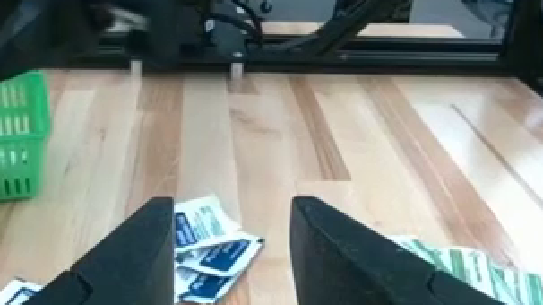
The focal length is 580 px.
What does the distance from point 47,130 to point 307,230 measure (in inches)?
13.00

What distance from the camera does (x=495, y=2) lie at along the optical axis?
2.463m

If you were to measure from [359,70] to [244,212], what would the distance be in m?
0.300

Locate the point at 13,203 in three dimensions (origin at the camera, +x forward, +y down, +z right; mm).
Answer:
(390, 37, -182)

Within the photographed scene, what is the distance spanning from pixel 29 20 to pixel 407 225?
27.9 cm

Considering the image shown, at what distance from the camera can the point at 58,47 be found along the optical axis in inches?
13.03

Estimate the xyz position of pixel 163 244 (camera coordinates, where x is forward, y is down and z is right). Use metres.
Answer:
(0.084, 0.013, -0.016)

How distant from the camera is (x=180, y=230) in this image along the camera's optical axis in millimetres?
370

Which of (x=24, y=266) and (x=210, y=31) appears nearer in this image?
(x=24, y=266)

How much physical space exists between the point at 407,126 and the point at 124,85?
279mm

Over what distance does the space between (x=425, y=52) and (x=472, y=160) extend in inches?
8.35

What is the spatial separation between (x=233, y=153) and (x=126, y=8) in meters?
0.193

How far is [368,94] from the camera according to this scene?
2.001ft

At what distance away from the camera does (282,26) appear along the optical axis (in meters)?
0.751

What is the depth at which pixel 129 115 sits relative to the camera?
20.59 inches

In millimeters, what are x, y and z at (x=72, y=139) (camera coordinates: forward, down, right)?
(477, -11, -170)

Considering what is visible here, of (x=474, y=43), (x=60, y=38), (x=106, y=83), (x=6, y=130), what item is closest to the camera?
(x=60, y=38)

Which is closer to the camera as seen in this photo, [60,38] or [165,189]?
[60,38]

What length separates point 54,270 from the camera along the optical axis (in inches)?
13.29

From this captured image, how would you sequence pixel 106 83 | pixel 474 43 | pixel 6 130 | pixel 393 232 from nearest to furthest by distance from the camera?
1. pixel 393 232
2. pixel 6 130
3. pixel 106 83
4. pixel 474 43

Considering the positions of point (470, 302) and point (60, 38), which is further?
point (60, 38)

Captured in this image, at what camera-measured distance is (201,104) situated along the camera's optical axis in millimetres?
558

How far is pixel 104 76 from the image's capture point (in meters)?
0.599
